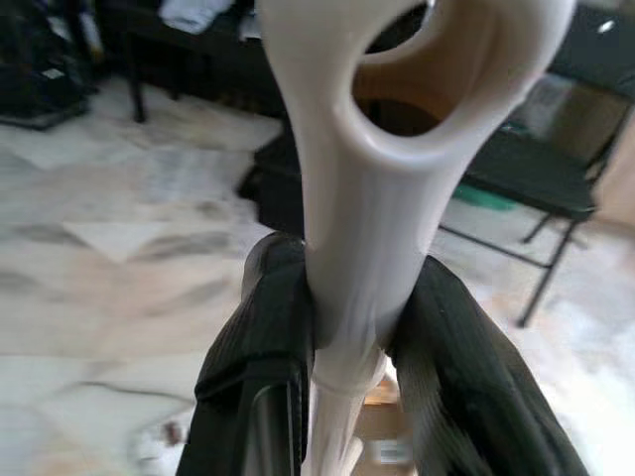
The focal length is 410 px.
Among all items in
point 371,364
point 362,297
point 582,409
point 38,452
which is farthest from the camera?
point 582,409

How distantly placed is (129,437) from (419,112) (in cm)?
93.1

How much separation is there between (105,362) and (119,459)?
200mm

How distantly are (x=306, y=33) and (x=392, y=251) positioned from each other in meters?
0.033

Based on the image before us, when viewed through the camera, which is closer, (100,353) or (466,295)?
(466,295)

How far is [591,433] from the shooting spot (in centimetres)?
93.1

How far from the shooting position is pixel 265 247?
0.112 meters

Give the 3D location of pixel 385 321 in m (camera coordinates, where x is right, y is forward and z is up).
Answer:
(0.012, 0.077, -0.016)

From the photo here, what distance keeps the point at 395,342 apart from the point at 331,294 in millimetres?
19

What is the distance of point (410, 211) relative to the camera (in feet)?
0.191

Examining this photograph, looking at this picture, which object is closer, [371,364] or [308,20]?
[308,20]

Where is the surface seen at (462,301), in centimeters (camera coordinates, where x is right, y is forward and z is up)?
(2.4, 6.9, -1.1)

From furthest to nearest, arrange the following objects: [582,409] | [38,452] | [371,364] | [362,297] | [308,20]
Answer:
[582,409]
[38,452]
[371,364]
[362,297]
[308,20]

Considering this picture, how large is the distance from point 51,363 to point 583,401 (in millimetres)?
1231

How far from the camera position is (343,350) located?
0.089 meters

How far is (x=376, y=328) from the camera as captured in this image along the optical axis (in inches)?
3.07

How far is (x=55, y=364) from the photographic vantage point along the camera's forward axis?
857 mm

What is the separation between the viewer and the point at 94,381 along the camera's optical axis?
0.848 meters

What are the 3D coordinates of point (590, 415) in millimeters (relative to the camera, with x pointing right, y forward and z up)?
(645, 964, -431)

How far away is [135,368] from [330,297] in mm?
934

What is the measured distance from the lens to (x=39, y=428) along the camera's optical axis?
79.6cm

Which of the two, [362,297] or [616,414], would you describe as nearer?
[362,297]

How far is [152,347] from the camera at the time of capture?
0.904 meters
